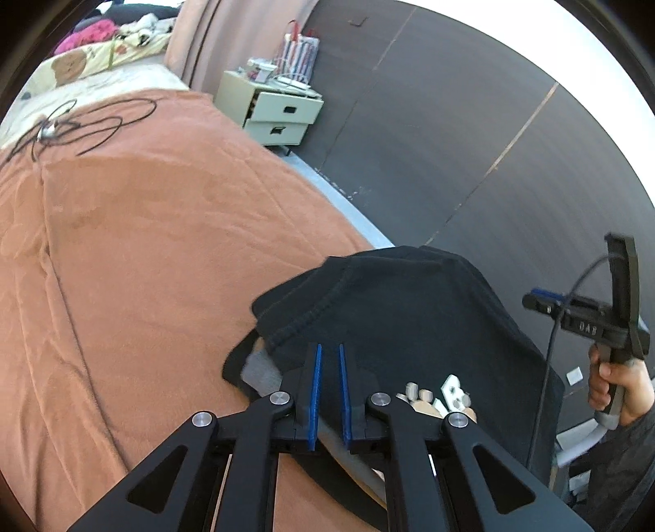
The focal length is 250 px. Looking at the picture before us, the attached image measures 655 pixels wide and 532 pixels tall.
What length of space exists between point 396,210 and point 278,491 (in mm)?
1074

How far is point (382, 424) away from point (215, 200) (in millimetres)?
302

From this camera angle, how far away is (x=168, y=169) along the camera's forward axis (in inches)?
10.47

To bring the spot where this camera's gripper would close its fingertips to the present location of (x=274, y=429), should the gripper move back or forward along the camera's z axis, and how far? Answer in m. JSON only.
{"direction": "back", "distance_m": 0.064}

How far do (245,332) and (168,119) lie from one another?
1.468 feet

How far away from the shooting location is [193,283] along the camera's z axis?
0.724 ft

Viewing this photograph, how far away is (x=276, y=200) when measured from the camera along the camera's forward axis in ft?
1.074

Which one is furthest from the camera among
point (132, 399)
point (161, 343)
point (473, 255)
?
point (473, 255)

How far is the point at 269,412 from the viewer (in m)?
0.070

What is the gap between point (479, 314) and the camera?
0.231 metres

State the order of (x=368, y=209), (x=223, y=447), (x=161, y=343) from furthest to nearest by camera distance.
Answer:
(x=368, y=209) → (x=161, y=343) → (x=223, y=447)

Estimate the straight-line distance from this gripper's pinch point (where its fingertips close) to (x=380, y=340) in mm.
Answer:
45

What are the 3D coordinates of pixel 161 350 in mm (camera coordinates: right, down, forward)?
(-142, 58, 174)

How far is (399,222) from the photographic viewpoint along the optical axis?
3.463 ft

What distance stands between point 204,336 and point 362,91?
1177 mm

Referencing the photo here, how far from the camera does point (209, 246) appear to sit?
9.82 inches

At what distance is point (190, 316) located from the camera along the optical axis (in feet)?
0.663

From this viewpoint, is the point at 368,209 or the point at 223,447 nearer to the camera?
the point at 223,447

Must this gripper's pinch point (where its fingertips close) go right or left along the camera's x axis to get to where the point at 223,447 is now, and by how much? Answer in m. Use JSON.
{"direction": "left", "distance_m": 0.032}

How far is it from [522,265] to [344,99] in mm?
1066

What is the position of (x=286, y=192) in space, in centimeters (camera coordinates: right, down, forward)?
(-6.0, -12.9, 34.2)

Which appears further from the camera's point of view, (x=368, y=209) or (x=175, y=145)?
(x=368, y=209)

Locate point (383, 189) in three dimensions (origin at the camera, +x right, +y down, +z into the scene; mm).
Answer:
(244, -411, 1045)

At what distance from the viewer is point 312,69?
38.19 inches

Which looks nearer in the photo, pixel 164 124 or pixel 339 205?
pixel 164 124

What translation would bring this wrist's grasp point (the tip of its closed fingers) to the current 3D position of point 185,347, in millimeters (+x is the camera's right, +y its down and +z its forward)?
(-123, 21, 54)

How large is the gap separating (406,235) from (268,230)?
0.883 m
